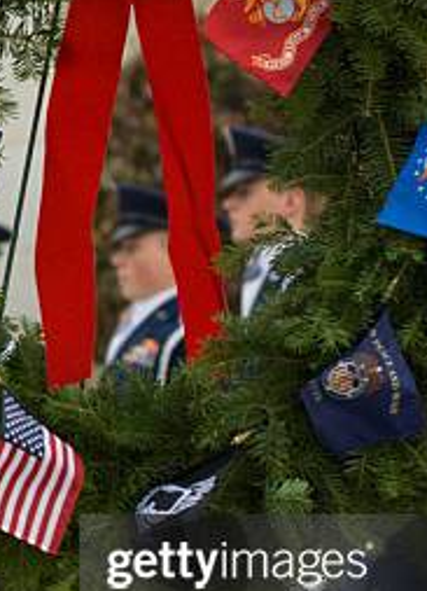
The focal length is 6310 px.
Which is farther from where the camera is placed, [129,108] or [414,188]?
[129,108]

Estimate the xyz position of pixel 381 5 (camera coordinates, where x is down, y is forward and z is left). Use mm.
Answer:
(-370, 8081, -215)

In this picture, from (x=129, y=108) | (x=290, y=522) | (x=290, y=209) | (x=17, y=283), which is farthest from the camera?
(x=129, y=108)

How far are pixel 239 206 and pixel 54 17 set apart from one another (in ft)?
15.1

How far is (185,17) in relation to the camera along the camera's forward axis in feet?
28.1

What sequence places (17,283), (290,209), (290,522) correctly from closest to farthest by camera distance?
1. (290,522)
2. (290,209)
3. (17,283)

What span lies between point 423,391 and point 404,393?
157 millimetres

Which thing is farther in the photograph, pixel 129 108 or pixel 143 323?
pixel 129 108

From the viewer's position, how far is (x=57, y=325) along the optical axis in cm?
850

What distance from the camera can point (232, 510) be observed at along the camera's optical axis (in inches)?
309

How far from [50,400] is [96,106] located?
1.95ft

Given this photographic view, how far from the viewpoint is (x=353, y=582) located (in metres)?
7.86

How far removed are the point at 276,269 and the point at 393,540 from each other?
1.58 ft

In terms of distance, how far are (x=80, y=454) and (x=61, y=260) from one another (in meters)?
0.64

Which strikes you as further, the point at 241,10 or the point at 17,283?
the point at 17,283

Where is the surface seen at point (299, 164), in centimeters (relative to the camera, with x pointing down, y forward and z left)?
(-17, 829, -11)

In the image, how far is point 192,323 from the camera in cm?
858

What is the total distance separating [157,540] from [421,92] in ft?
2.30

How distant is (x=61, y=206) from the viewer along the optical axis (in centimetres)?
870

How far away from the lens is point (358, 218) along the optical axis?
8098 mm

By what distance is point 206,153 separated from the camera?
342 inches

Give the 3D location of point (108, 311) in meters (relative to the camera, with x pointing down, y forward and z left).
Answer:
(0.06, 23.28, 0.39)

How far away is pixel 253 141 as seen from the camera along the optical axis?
1299 cm
